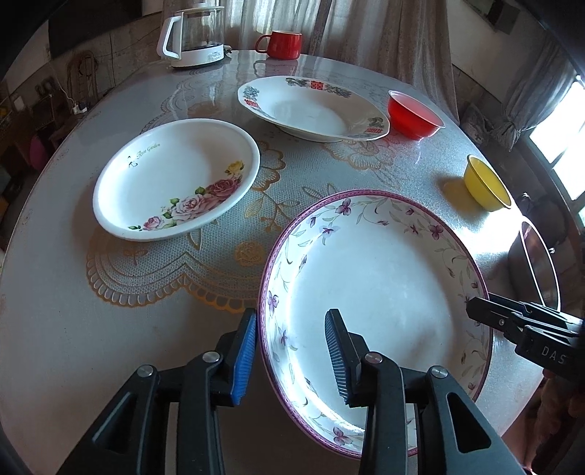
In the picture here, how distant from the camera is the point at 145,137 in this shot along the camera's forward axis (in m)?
0.17

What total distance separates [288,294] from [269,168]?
128 millimetres

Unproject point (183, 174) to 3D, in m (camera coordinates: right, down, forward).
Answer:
(-0.099, -0.074, 0.181)

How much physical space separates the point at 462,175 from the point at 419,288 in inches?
11.48

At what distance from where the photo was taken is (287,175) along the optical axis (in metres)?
0.21

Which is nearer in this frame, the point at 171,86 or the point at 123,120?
the point at 123,120

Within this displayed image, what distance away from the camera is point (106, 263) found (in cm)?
13.5

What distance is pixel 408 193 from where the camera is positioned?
22.9cm

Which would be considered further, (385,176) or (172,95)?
(172,95)

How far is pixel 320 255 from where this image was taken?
0.535 ft

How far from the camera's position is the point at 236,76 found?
1.074ft

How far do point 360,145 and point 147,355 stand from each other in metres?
0.31

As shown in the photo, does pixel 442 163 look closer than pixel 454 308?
No

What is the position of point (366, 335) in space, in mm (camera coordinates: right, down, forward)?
(52, 55, 142)

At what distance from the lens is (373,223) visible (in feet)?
0.60

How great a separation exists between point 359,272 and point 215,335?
0.365 feet

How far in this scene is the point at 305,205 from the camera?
0.19m
